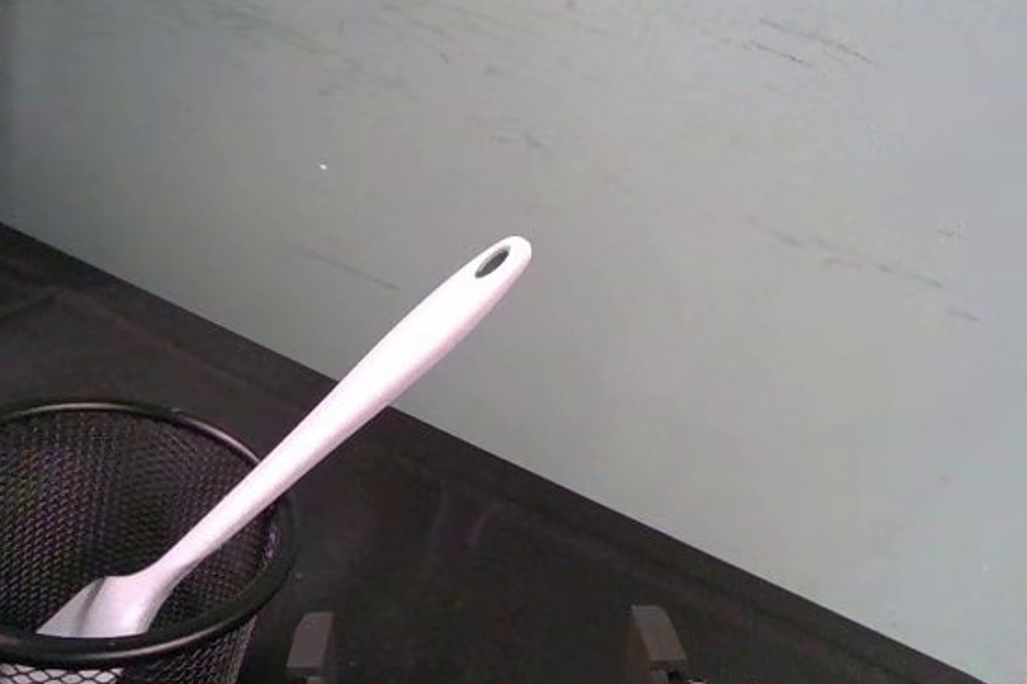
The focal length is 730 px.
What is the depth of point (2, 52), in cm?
81.0
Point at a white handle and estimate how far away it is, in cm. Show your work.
Pixel: (467, 296)
Endpoints: (164, 573), (527, 243)
Span in pixels = √((527 - 164)² + (573 - 243)²) = 491 px
Actual span ≈ 12.8 cm
Depth = focal length × actual span / span in pixels = 730 × 12.8 / 491 = 19.0 cm
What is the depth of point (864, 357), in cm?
64.9
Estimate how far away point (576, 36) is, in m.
0.625
